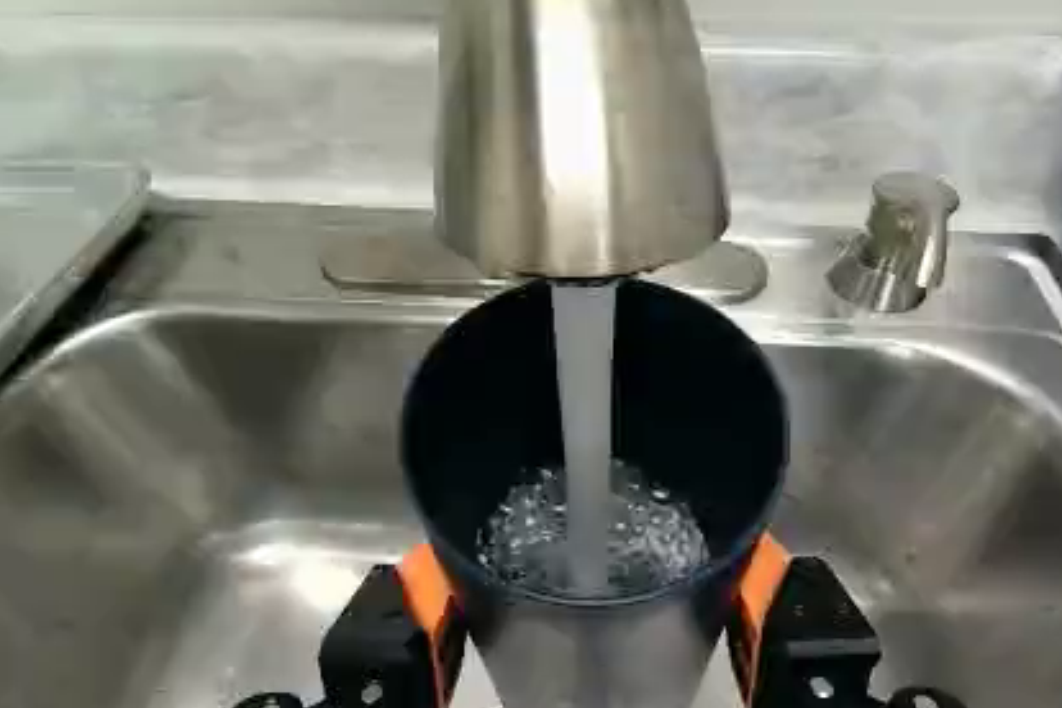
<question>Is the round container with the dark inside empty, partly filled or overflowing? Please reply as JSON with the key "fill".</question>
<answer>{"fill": "partly filled"}</answer>
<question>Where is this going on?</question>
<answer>At a stainless steel sink</answer>
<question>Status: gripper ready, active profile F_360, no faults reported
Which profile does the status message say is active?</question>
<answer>F_360</answer>
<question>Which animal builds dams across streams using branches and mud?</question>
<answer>The beaver</answer>
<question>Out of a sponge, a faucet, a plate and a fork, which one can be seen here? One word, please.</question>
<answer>Faucet</answer>
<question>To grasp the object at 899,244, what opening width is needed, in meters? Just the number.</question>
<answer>0.045</answer>
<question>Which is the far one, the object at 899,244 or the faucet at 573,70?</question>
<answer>object at 899,244</answer>
